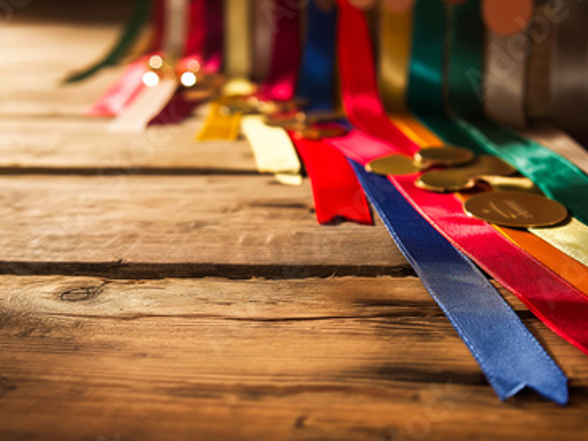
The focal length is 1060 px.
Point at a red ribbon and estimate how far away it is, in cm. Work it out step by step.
Position in the image: (333, 183)
Edges: (294, 133), (361, 223)
Size in the image = sqrt((361 - 294)^2 + (223 - 133)^2) = 112 px
Physical size ≈ 6.4 cm
Depth = focal length * physical size / size in the image = 1060 * 6.4 / 112 = 60.6 cm
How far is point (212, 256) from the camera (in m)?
0.528
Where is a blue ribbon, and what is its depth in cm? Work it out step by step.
Position in the image: (467, 299)
Edges: (351, 160), (558, 403)
Size in the image = sqrt((558 - 351)^2 + (403 - 160)^2) = 319 px
Physical size ≈ 14.3 cm
Depth = focal length * physical size / size in the image = 1060 * 14.3 / 319 = 47.5 cm
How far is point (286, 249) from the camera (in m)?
0.534
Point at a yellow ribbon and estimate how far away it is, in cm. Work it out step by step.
Position in the image: (272, 149)
Edges: (246, 117), (299, 184)
Size in the image = sqrt((299 - 246)^2 + (184 - 117)^2) = 85 px
Physical size ≈ 5.4 cm
Depth = focal length * physical size / size in the image = 1060 * 5.4 / 85 = 67.3 cm
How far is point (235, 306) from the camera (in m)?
0.488
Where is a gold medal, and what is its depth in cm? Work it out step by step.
Position in the image: (516, 209)
Edges: (464, 205), (567, 214)
Size in the image = sqrt((567 - 464)^2 + (214 - 205)^2) = 103 px
Physical size ≈ 5.4 cm
Depth = focal length * physical size / size in the image = 1060 * 5.4 / 103 = 55.6 cm
